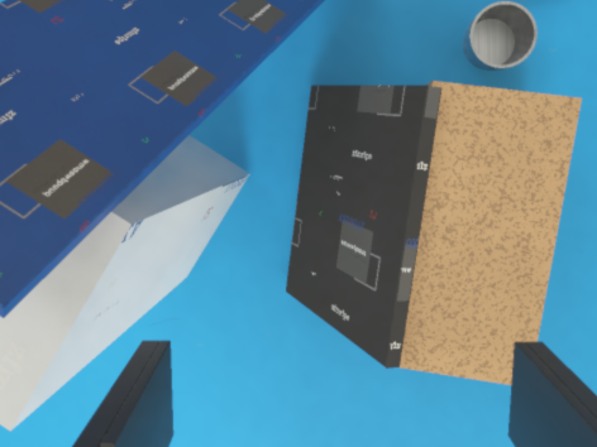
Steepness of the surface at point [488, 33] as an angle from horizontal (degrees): 0°
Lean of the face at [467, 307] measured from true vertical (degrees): 90°
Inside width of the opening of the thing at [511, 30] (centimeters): 2.8 centimetres
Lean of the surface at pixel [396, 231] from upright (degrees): 32°
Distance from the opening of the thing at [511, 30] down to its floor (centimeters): 2.7 centimetres
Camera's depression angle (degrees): 79°
